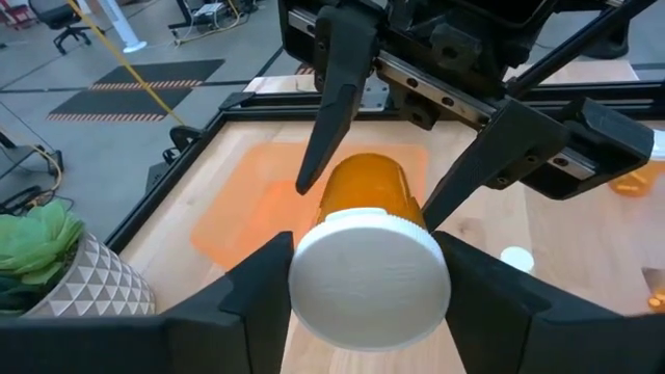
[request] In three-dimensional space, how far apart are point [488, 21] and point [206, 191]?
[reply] 49.5 cm
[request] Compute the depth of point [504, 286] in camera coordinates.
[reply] 6.9 cm
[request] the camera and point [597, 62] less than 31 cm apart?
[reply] no
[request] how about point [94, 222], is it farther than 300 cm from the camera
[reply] no
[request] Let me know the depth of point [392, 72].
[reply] 17.1 cm
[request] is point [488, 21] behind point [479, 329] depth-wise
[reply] yes
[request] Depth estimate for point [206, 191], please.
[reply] 54.8 cm
